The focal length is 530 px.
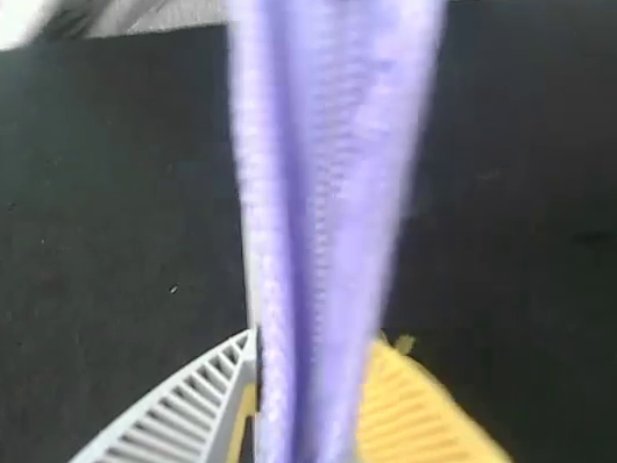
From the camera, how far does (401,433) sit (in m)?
0.097

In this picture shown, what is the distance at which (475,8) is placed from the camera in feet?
1.308

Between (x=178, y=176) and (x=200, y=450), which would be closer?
(x=200, y=450)

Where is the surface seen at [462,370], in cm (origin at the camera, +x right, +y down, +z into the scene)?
(7.4, 6.7, 25.8)

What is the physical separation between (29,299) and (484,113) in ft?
0.948

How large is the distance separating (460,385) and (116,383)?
0.162 metres

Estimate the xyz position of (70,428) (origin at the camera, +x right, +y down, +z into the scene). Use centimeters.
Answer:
(-10.7, 8.8, 23.6)

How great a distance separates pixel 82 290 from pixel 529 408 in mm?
226

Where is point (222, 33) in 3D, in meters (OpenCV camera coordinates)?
(-0.060, -0.140, 0.372)

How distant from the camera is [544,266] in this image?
289 millimetres

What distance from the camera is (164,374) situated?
0.250m

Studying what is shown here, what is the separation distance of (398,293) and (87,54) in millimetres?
261

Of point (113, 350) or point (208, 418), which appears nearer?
point (208, 418)

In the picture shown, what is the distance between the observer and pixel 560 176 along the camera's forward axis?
321 mm

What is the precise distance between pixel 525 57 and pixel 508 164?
0.324 feet

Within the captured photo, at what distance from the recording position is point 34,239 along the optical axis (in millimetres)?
283

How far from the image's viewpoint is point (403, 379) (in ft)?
0.384

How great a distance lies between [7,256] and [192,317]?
0.106m

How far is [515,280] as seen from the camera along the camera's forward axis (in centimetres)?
28.4

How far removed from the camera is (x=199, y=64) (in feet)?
1.168
